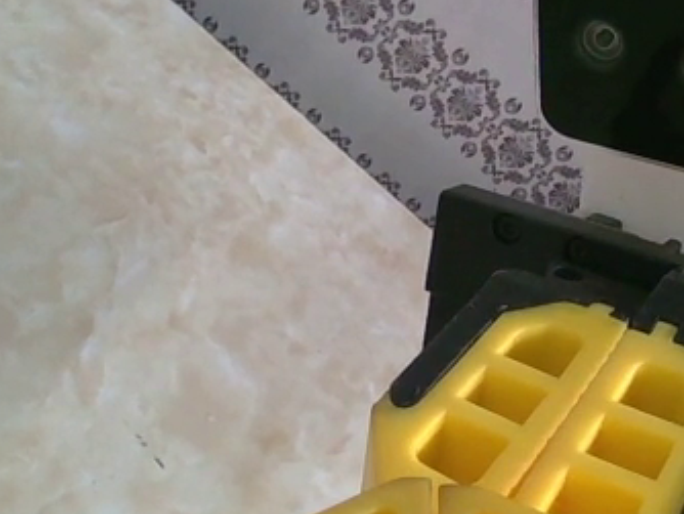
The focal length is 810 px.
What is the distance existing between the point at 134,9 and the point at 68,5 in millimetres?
54

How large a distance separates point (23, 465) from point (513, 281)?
291 mm

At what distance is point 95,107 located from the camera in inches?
20.44

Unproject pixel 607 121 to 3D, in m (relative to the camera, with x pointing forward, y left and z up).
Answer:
(0.138, -0.047, 0.024)

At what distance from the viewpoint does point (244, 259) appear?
1.692 ft

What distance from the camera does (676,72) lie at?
0.124m

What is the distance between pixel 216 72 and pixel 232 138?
0.223ft

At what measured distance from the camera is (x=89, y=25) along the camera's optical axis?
0.561 m

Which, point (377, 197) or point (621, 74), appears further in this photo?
point (377, 197)

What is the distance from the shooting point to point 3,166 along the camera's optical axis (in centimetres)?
45.2

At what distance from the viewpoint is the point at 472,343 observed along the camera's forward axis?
5.10 inches

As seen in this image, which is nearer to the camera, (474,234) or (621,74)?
(621,74)

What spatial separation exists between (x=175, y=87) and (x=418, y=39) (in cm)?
20.5

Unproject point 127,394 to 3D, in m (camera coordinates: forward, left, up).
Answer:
(0.413, 0.104, -0.067)

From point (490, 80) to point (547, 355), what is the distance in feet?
1.812

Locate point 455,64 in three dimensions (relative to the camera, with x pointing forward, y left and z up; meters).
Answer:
(0.654, -0.094, 0.159)

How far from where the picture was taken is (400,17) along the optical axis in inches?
25.66

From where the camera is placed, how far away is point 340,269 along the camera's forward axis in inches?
22.22

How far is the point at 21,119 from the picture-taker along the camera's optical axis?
0.478 metres

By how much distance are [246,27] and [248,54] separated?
0.024 m

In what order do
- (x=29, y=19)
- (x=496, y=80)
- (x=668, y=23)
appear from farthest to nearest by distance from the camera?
(x=496, y=80), (x=29, y=19), (x=668, y=23)

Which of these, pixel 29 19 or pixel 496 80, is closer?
pixel 29 19

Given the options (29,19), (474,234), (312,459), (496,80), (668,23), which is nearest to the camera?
(668,23)
